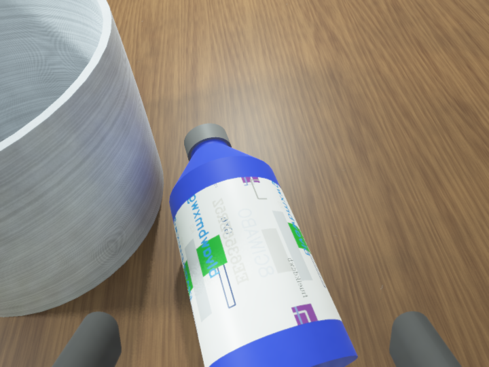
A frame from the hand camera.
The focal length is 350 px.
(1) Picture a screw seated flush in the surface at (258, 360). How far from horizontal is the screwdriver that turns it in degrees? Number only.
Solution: 72
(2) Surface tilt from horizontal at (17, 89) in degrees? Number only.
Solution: 87
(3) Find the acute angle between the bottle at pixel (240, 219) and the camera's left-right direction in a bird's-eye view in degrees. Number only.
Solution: 73
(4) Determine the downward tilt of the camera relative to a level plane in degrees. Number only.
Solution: 54
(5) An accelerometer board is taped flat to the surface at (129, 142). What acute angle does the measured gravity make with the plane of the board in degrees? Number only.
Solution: 2
